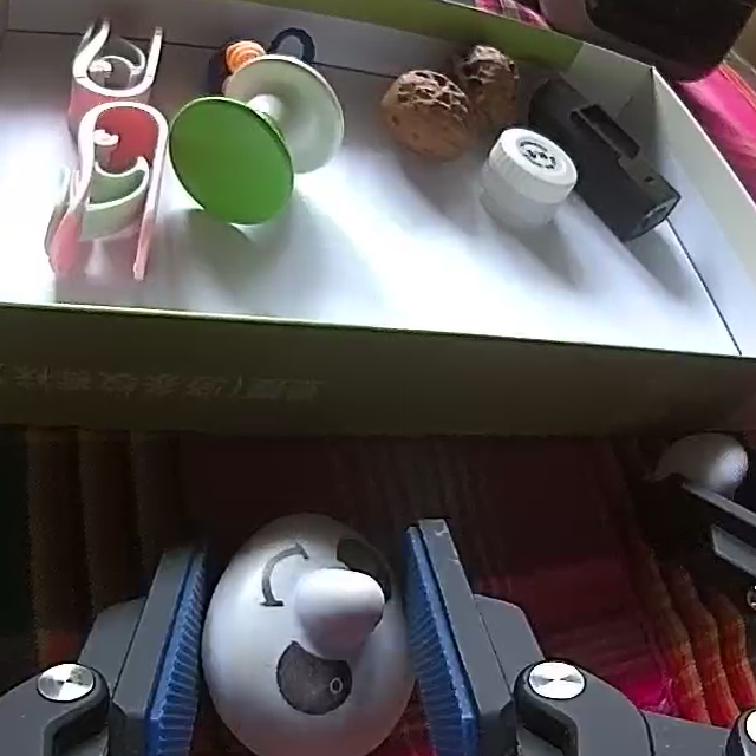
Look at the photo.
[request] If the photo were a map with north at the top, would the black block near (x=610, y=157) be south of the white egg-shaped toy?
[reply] no
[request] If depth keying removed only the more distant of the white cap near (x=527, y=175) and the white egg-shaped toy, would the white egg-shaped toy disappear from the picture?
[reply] no
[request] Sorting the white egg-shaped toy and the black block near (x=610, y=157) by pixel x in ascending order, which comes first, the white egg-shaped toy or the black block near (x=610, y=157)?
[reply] the white egg-shaped toy
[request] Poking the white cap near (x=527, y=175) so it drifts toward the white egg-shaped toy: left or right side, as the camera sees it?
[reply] right
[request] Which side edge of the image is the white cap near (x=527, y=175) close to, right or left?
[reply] right
